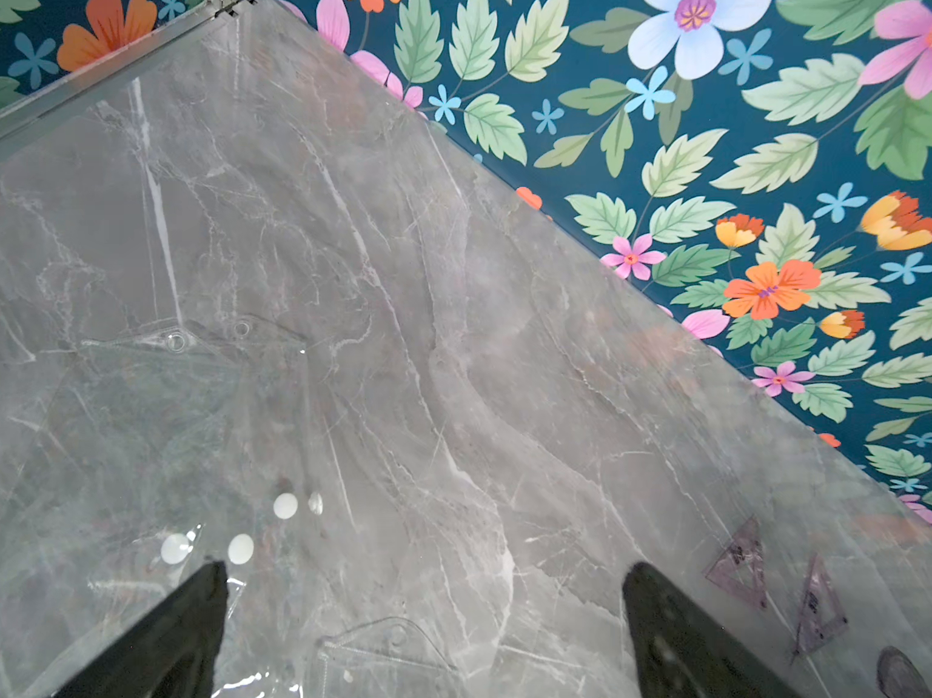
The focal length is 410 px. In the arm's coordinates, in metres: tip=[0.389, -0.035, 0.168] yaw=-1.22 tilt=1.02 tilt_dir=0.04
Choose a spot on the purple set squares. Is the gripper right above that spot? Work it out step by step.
Purple set squares: pixel (743, 565)
Spot straight below the gripper: (306, 581)
Offset right in the image ≈ 0.382 m
Offset up in the image ≈ 0.009 m
Image right, in the arm's axes = (cos(yaw), sin(yaw)) = (cos(-1.22), sin(-1.22)) = (0.344, -0.939)
Image up, in the arm's axes = (-sin(yaw), cos(yaw)) = (0.939, 0.344)
Move = offset right × image right + offset up × image up = 0.382 × (0.344, -0.939) + 0.009 × (0.939, 0.344) = (0.140, -0.356) m
New position = tip + move = (0.389, -0.035) + (0.140, -0.356) = (0.529, -0.391) m
Length of the move = √(0.140² + (-0.356)²) = 0.383 m
Lined up (within 0.02 m)? 0.383 ≥ 0.02, so no
